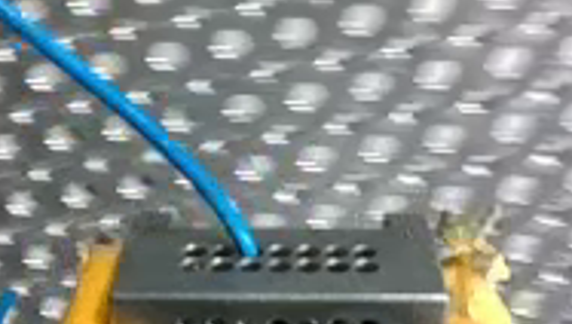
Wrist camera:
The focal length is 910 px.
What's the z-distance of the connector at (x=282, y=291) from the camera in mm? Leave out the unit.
118

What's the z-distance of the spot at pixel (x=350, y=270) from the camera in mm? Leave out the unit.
122

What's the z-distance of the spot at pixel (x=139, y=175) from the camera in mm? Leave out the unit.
300

